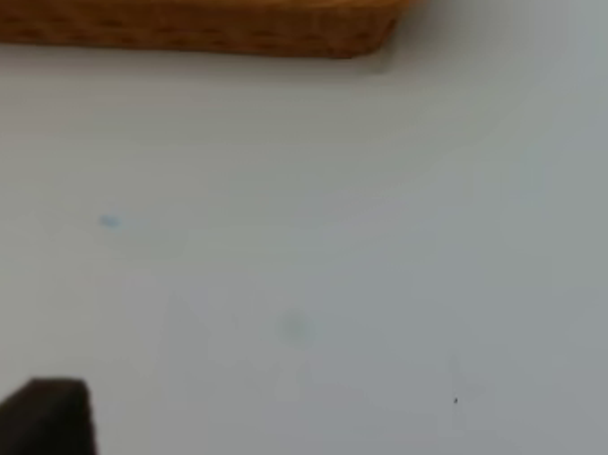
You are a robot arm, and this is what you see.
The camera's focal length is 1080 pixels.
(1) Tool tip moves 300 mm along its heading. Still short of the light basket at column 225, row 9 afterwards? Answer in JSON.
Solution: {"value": true}
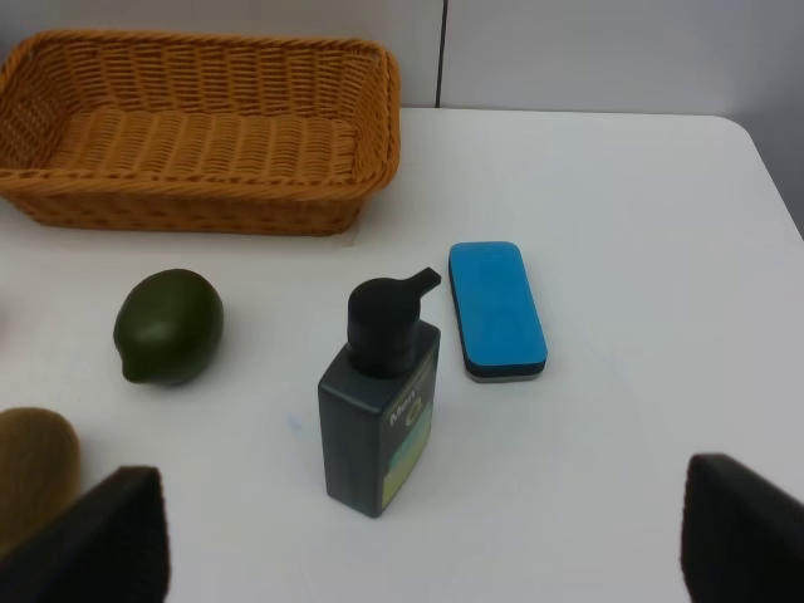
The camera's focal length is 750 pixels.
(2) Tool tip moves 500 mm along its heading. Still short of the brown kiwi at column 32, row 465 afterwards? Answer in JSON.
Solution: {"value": false}
